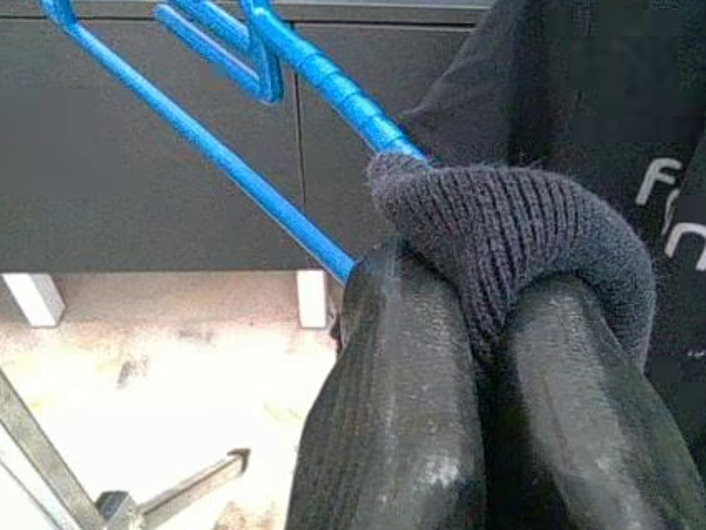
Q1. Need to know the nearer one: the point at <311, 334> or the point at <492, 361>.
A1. point at <492, 361>

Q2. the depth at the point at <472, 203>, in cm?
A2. 7.1

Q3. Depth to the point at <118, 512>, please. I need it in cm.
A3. 53.0

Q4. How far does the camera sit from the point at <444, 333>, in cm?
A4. 6.7

